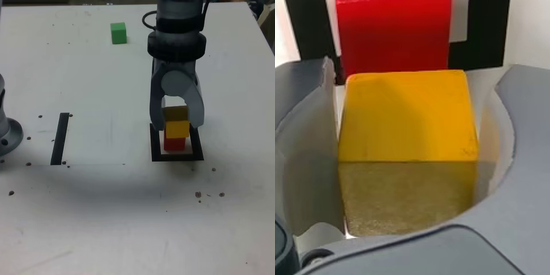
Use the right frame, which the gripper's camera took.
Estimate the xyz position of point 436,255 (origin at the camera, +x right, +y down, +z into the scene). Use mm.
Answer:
(3, 16, 62)

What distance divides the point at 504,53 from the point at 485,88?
2.2 cm

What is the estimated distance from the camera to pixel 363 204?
0.13m

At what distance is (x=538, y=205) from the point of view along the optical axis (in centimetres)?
7.0

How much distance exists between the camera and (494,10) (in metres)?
0.20

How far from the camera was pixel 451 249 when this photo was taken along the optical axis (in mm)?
63

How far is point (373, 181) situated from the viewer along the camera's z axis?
0.12m

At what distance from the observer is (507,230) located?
0.217 ft

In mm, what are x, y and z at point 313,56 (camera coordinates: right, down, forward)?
(-47, -39, 204)

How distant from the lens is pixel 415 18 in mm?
147

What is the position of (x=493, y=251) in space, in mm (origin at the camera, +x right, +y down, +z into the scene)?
(11, 15, 63)

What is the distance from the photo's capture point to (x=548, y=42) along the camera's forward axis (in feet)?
0.71

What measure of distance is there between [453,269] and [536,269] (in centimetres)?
1.1

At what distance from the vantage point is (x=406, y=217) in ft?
0.42
